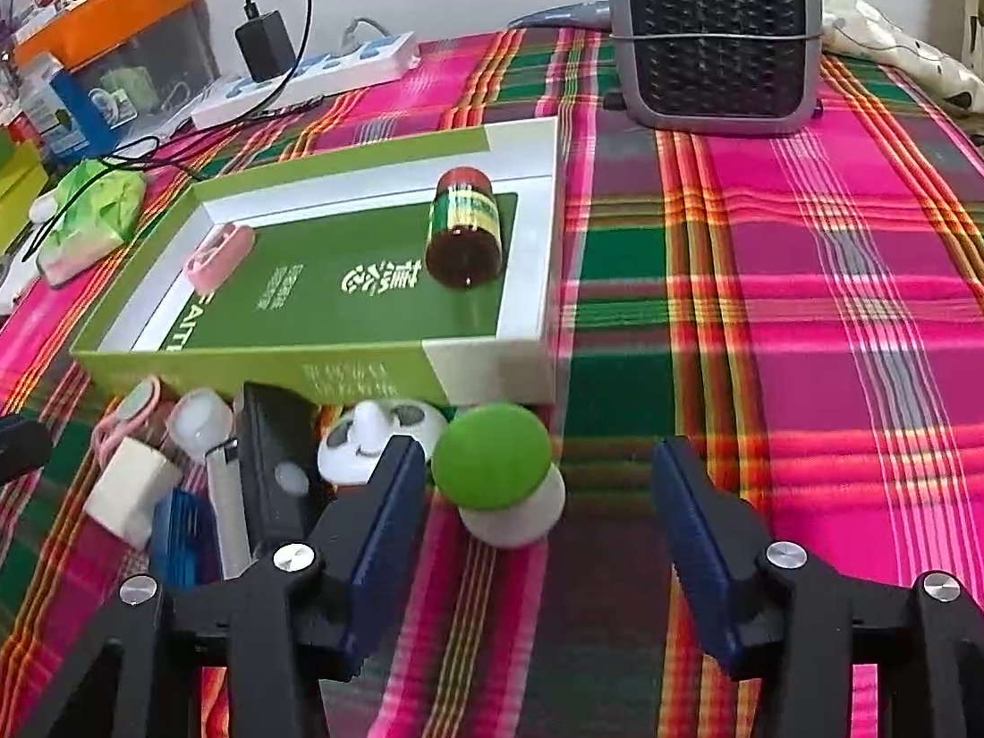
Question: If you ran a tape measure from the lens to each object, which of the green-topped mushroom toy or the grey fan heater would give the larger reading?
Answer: the grey fan heater

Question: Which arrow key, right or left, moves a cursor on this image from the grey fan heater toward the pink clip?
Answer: left

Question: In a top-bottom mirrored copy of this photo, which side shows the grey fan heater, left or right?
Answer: right

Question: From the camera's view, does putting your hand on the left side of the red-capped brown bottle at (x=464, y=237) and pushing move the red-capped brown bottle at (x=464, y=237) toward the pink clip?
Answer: no

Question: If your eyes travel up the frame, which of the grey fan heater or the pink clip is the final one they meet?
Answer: the grey fan heater

